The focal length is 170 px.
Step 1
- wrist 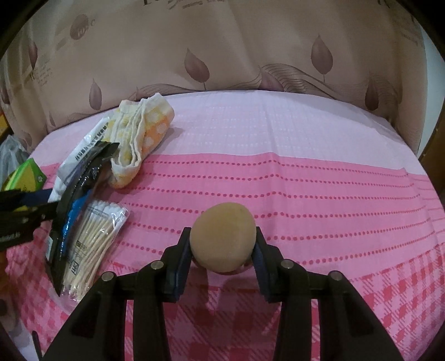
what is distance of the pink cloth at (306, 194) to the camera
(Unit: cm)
14.7
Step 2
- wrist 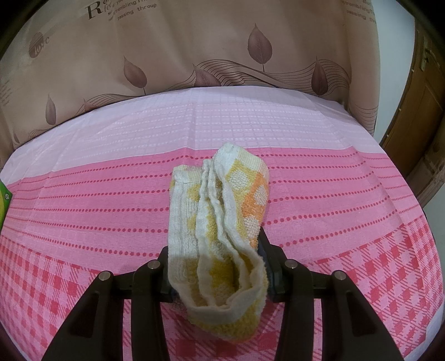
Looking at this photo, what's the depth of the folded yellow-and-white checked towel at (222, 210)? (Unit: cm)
9.2
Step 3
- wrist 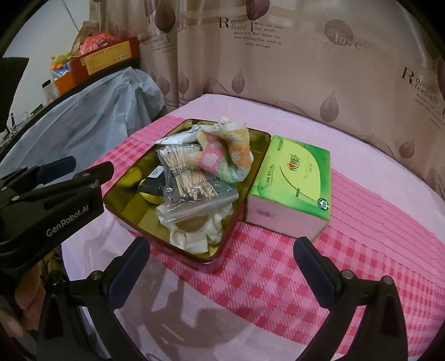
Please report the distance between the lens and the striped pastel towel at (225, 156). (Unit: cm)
19.0
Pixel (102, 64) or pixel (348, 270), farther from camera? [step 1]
pixel (102, 64)
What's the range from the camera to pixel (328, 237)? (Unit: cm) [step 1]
11.7
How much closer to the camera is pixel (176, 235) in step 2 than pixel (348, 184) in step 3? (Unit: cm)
17.4
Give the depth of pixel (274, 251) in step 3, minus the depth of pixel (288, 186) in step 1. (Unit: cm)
4.0
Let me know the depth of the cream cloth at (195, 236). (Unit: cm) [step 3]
19.1
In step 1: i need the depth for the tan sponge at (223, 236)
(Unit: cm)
9.1
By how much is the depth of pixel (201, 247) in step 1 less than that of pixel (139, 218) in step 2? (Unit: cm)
4.3
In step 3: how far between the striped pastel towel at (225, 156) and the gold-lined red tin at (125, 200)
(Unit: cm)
17.2
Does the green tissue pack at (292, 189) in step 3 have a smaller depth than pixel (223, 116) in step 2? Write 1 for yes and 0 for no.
1
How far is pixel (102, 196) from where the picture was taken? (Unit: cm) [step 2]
14.8
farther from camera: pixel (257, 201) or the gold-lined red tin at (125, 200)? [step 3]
gold-lined red tin at (125, 200)
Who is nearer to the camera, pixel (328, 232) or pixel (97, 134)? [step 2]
pixel (328, 232)
